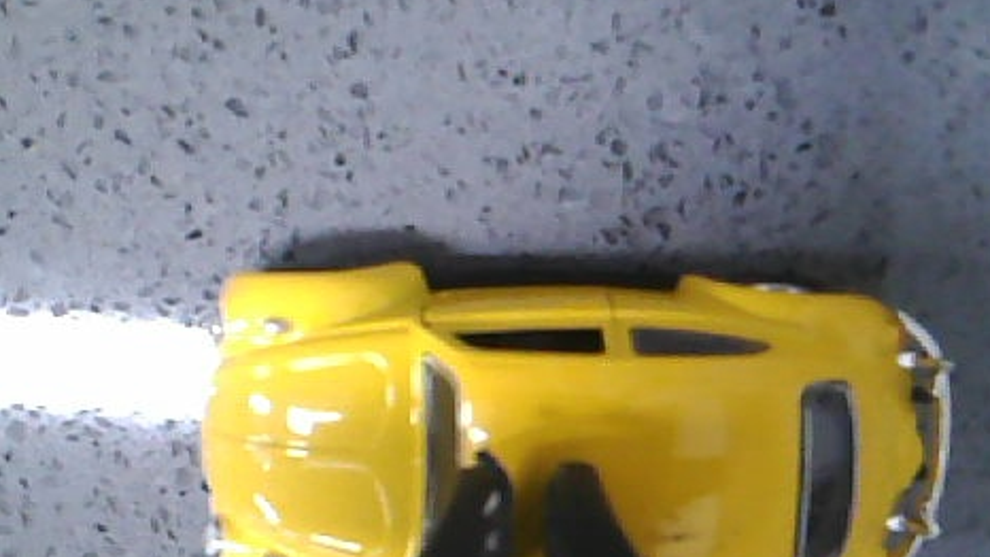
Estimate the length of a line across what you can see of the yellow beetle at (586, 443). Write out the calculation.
Real size ≈ 10.6 cm
Endpoints: (204, 425), (943, 461)
Apparent size = sqrt((943 - 204)^2 + (461 - 425)^2) = 740 px
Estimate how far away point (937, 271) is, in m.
0.165
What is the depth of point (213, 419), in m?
0.146
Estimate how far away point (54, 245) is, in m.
0.164
